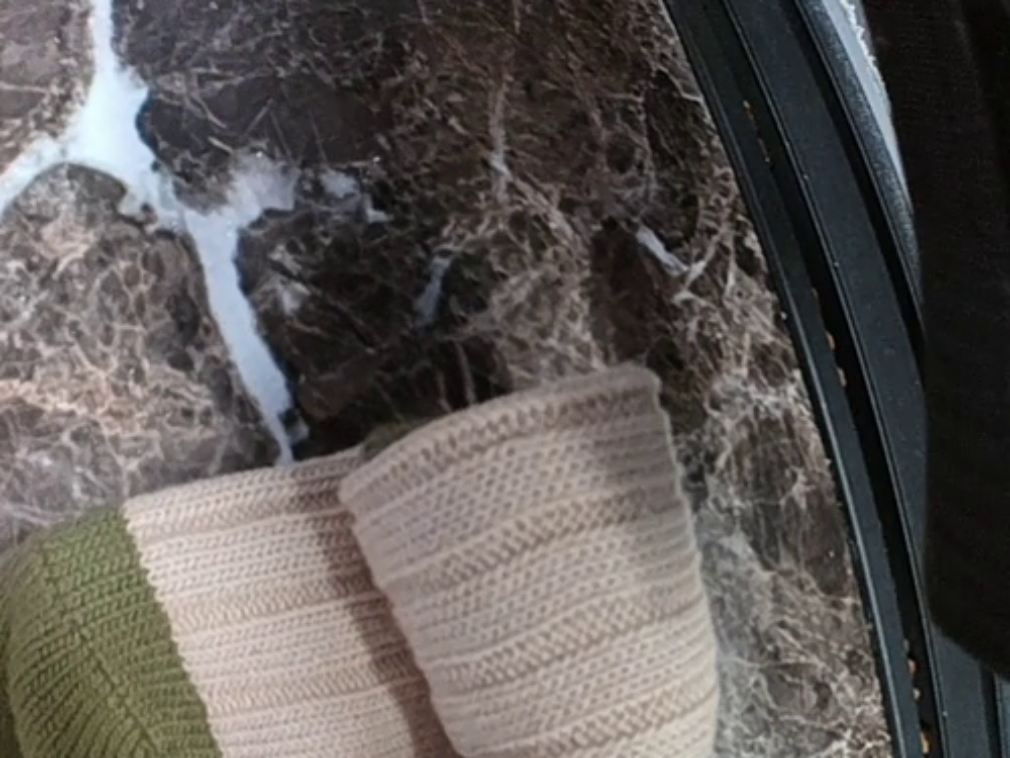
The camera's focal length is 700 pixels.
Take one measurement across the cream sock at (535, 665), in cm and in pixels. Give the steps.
True size ≈ 3.4 cm
Edges: (431, 694), (708, 618)
Size in pixels = sqrt((708 - 431)^2 + (694 - 618)^2) = 287 px
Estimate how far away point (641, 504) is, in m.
0.076
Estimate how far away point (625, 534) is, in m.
0.074
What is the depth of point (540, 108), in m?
0.113
